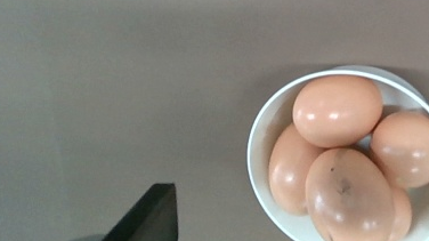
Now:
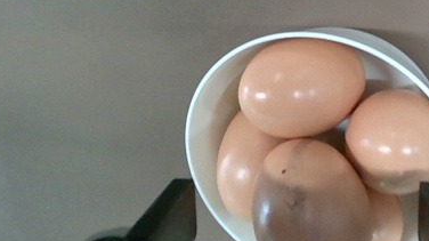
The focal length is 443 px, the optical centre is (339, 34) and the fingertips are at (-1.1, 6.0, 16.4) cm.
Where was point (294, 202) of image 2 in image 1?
[343, 189]
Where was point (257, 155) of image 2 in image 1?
[303, 162]
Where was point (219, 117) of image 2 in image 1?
[270, 134]
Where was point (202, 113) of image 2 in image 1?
[260, 131]
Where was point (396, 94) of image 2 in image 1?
[407, 114]
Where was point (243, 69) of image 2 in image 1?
[294, 97]
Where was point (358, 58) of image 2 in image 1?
[377, 89]
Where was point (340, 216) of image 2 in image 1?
[373, 202]
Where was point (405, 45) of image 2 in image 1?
[412, 78]
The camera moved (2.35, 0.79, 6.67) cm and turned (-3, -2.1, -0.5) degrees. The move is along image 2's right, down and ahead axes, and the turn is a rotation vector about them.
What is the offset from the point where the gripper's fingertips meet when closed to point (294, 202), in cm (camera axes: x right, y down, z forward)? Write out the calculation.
Match in image 1: (343, 189)
Lens distortion: small
Corrected for the turn = (343, 189) rotated by (3, 2.1, 0.5) degrees = (358, 164)
Shift in x = 358 - 294 = 64 px
Pixels from centre = 358 - 339 = 19 px
Depth = (focal length * move right - pixels from centre * move ahead) / shift = (443 * 2.35 - 19 * 6.67) / 64 = (1041.05 - 126.73) / 64 = 914.32 / 64 = 14.3 cm
Right of the camera = (x - centre x) * depth / focal length = (294 - 339) * 14.3 / 443 = -1.5 cm
Down from the camera = (y - centre y) * depth / focal length = (202 - 34) * 14.3 / 443 = 5.4 cm
From the fingertips = (right, down, depth) - fingertips = (-1.5, 5.4, 14.3) - (-1.1, 6.0, 16.4) = (-0.4, -0.6, -2.1) cm
If I closed now, would that point be between the fingertips? yes
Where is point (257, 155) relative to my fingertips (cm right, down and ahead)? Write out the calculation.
Match in image 1: (303, 162)
Lens distortion: small
Corrected for the turn = (303, 162) rotated by (3, 2.1, 0.5) degrees = (319, 137)
Shift in x = 319 - 257 = 62 px
Pixels from centre = 319 - 339 = -20 px
Depth = (focal length * move right - pixels from centre * move ahead) / shift = (443 * 2.35 - (-20) * 6.67) / 62 = (1041.05 - (-133.4)) / 62 = 1174.45 / 62 = 18.9 cm
Right of the camera = (x - centre x) * depth / focal length = (257 - 339) * 18.9 / 443 = -3.5 cm
Down from the camera = (y - centre y) * depth / focal length = (155 - 34) * 18.9 / 443 = 5.2 cm
From the fingertips = (right, down, depth) - fingertips = (-3.5, 5.2, 18.9) - (-1.1, 6.0, 16.4) = (-2.4, -0.8, 2.5) cm
If I closed now, would that point be between the fingertips? no
